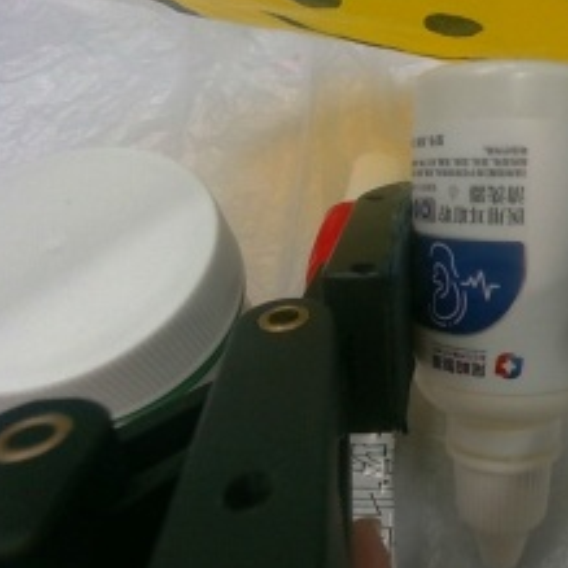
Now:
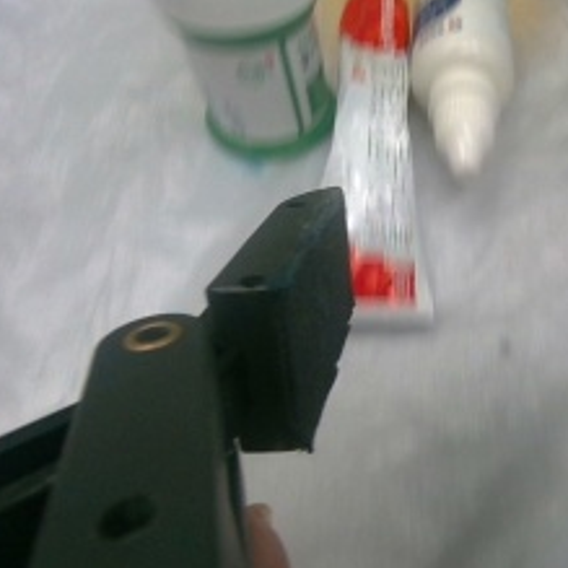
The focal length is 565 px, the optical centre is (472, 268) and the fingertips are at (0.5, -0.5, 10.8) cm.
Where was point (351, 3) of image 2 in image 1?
[331, 227]
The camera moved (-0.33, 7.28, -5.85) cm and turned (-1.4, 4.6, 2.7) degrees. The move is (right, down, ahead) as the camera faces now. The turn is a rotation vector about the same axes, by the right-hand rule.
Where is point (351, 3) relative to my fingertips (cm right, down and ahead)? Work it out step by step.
Same point in image 1: (331, 227)
Lens distortion: small
Without the rotation = (331, 227) rotated by (1.4, -4.6, -2.7) degrees = (279, 220)
Shift in y = 220 - 3 = 217 px
Pixels from centre = 220 - 268 = -48 px
Depth = (focal length × move down - pixels from centre × move ahead) / shift = (565 × 7.28 - (-48) × (-5.85)) / 217 = (4113.2 - 280.8) / 217 = 3832.4 / 217 = 17.7 cm
Right of the camera = (x - centre x) × depth / focal length = (351 - 472) × 17.7 / 565 = -3.8 cm
Down from the camera = (y - centre y) × depth / focal length = (3 - 268) × 17.7 / 565 = -8.3 cm
Offset = (right, down, depth) - fingertips = (-3.8, -8.3, 17.7) - (0.5, -0.5, 10.8) = (-4.3, -7.8, 6.9) cm
Between the fingers? no
